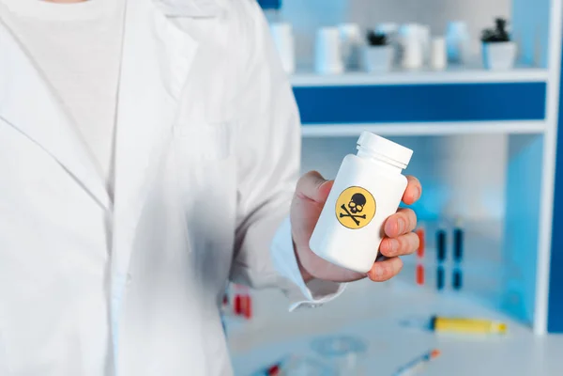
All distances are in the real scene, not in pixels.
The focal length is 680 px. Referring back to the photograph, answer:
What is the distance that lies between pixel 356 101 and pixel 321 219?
1139 millimetres

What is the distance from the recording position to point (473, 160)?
7.07 feet

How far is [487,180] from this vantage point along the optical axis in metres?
2.16

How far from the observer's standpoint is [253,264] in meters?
1.02

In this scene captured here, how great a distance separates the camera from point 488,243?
6.89ft

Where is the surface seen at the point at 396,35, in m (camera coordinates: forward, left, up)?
(1.93, -0.33, 0.43)

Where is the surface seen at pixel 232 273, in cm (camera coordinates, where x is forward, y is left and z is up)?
(108, 8, -14)

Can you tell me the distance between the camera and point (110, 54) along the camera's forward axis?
0.90 m

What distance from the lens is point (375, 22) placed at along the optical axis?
2078mm

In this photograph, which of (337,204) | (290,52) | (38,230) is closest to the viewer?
(337,204)

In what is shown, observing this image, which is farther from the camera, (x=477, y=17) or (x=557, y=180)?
(x=477, y=17)

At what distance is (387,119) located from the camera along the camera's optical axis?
180cm

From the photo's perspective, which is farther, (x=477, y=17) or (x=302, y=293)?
(x=477, y=17)

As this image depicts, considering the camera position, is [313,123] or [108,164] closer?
[108,164]

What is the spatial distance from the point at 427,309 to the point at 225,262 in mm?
971

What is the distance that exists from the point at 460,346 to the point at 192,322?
0.90 m

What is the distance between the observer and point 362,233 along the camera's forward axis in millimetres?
674

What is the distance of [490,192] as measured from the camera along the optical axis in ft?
7.11

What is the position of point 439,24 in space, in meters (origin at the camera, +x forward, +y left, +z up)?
(2.07, -0.48, 0.49)

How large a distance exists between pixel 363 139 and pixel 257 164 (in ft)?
1.21

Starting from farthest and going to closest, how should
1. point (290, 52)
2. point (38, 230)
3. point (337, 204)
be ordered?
point (290, 52) > point (38, 230) > point (337, 204)

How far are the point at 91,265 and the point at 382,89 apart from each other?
1115 millimetres

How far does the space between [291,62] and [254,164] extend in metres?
0.88
